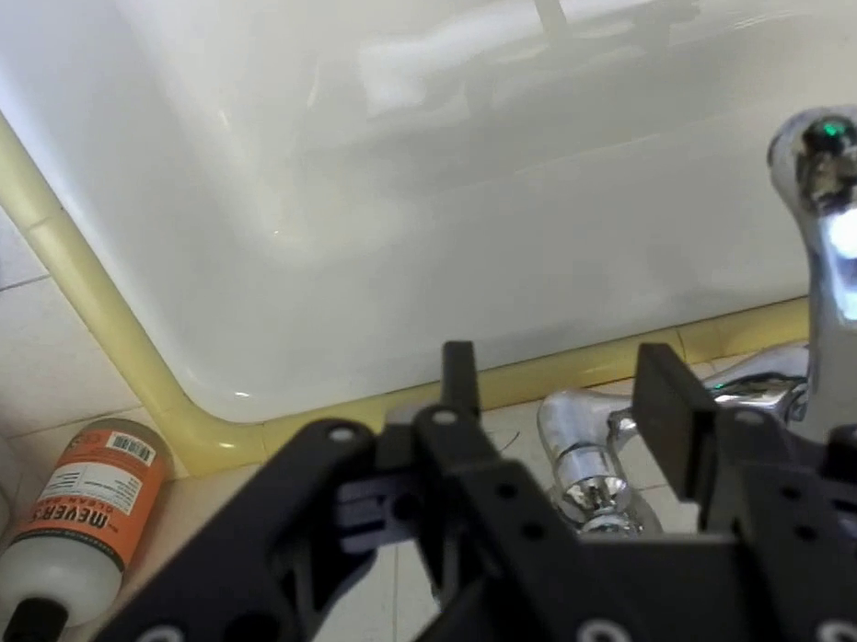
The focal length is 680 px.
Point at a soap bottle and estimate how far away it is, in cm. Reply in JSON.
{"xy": [67, 556], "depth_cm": 38.4}
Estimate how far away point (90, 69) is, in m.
0.42
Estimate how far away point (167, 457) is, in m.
0.48
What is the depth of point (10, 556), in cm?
38.4
